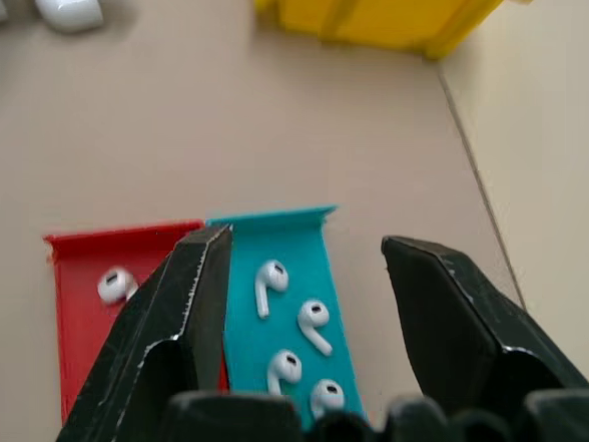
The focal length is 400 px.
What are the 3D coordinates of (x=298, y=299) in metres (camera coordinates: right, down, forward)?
(0.002, 0.041, 0.210)

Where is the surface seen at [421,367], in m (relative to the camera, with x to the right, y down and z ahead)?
(0.027, 0.031, 0.085)

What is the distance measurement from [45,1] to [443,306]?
0.258m

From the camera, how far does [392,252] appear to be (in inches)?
3.88

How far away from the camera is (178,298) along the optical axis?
0.214ft

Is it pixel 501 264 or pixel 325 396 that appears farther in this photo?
pixel 501 264

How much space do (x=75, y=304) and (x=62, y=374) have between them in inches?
1.25

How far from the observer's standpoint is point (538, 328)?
6.6 centimetres

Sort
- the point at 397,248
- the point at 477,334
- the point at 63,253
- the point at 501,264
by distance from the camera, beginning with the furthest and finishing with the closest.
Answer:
the point at 501,264 → the point at 63,253 → the point at 397,248 → the point at 477,334

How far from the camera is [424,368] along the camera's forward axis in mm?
83

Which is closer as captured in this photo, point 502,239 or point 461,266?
point 461,266

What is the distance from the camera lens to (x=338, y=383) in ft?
0.656

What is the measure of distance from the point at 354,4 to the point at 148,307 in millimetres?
251

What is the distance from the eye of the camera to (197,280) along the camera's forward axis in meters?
0.068

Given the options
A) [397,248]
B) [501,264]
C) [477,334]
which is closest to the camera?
[477,334]

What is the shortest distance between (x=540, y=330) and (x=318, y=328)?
149 mm

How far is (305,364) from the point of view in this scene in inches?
7.85

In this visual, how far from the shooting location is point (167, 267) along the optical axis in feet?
0.235

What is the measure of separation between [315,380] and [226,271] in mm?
129

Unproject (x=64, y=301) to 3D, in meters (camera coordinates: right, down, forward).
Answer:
(-0.111, 0.039, 0.185)

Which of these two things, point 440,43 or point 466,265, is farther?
point 440,43

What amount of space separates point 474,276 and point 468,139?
0.262m

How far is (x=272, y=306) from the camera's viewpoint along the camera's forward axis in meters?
0.206
